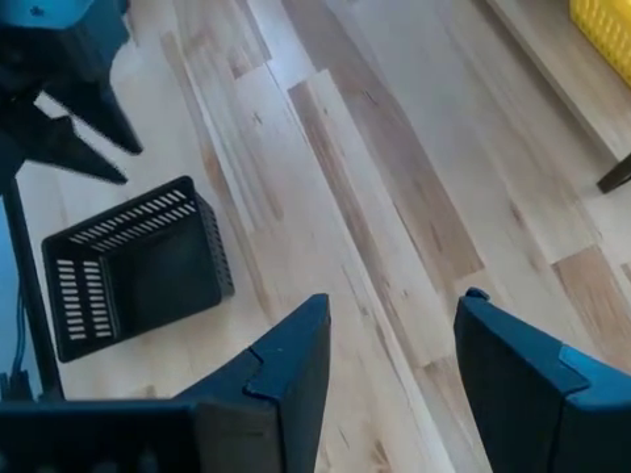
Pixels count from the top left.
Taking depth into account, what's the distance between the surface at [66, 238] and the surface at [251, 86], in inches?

~8.7 inches

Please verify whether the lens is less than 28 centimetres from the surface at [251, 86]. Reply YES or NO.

NO

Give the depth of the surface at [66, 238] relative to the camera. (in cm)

~39.9 centimetres

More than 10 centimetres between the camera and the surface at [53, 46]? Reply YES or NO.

YES

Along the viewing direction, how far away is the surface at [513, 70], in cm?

~35.0 centimetres

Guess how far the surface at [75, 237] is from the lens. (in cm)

~40.1 centimetres

